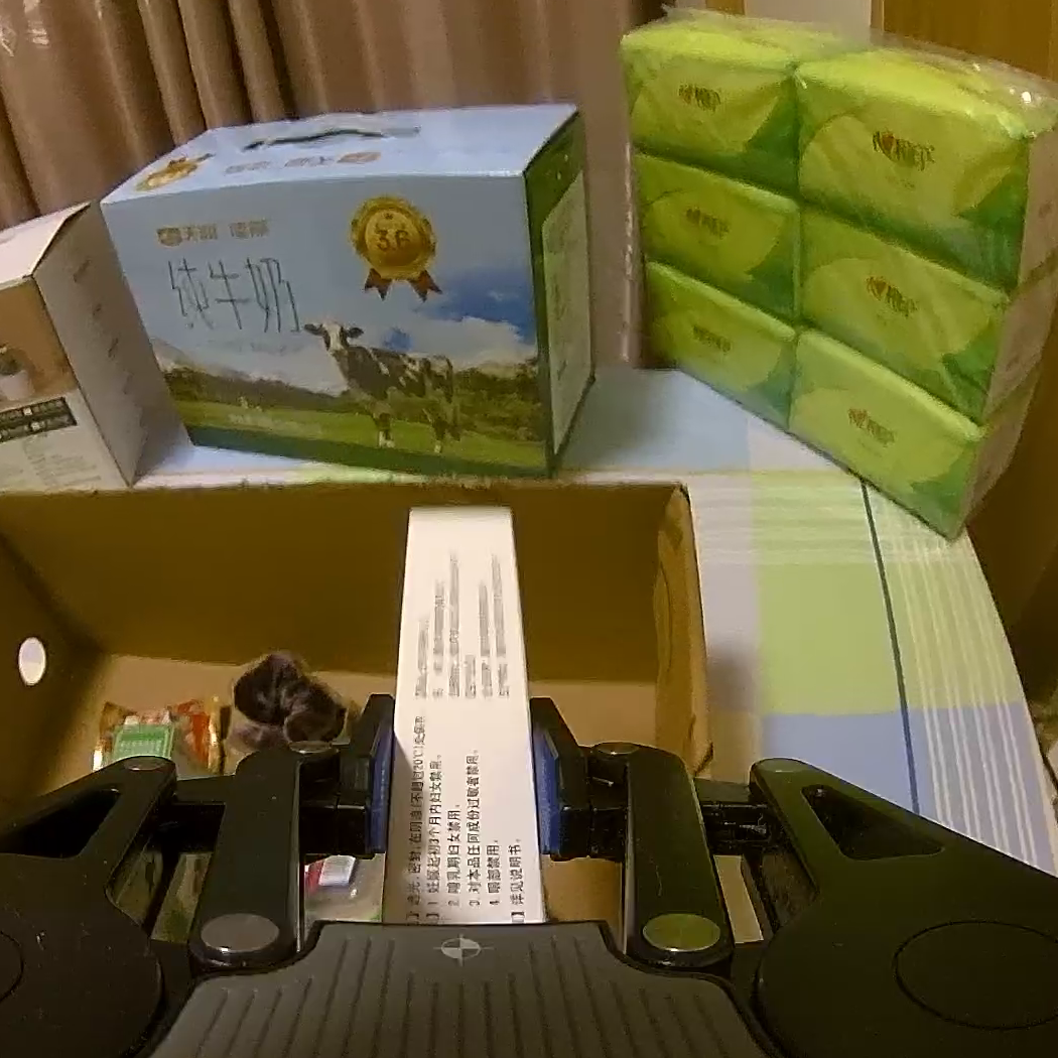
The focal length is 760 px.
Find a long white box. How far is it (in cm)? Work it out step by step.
Location: (461, 703)
Edge pixels: (395, 716), (529, 716)
Apparent size = 529 - 395 = 134 px
Physical size: about 2.3 cm
Depth = focal length * physical size / apparent size = 760 * 2.3 / 134 = 13.0 cm
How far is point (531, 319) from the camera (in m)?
0.364
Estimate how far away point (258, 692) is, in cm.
33.4
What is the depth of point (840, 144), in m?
0.299
